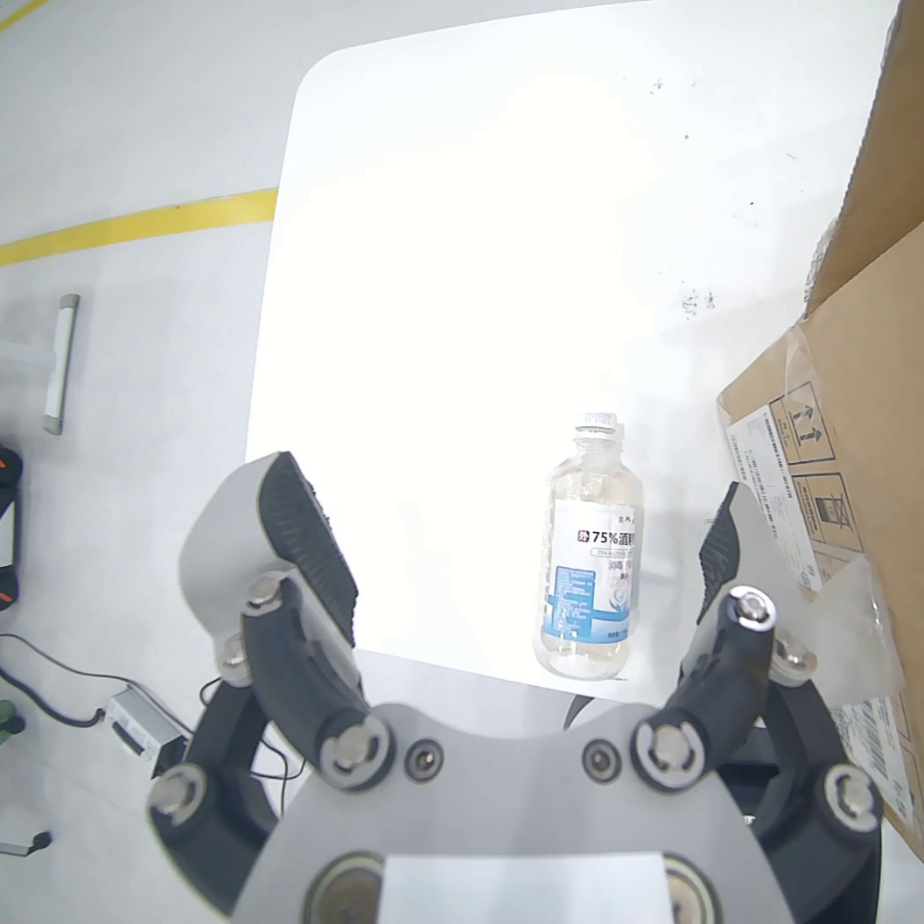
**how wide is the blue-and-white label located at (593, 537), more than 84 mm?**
no

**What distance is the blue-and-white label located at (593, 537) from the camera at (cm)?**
approximately 27 cm

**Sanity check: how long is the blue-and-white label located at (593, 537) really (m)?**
approximately 0.09 m

